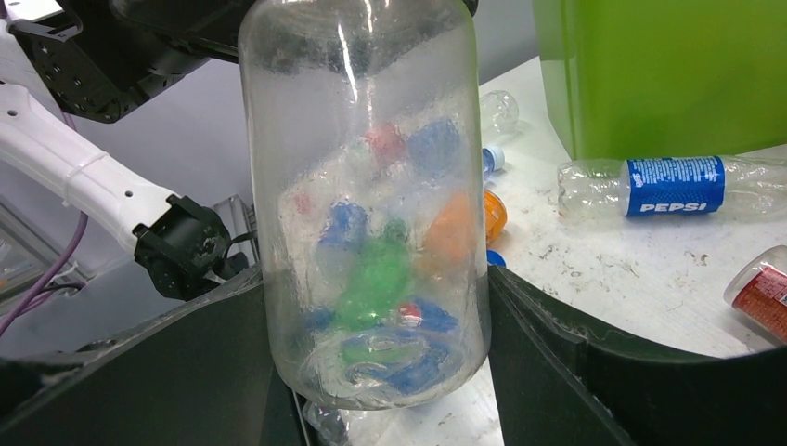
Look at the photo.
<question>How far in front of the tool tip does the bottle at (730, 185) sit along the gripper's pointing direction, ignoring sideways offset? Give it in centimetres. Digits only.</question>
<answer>17.8</answer>
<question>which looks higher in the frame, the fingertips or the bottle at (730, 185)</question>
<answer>the bottle at (730, 185)</answer>
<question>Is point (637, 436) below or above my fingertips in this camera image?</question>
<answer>below</answer>
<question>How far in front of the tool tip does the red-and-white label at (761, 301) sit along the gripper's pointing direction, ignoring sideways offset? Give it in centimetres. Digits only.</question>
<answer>5.1</answer>
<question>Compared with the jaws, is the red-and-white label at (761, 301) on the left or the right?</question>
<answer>right</answer>
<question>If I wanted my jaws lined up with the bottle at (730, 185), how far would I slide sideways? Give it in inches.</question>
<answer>right by 12.4</answer>
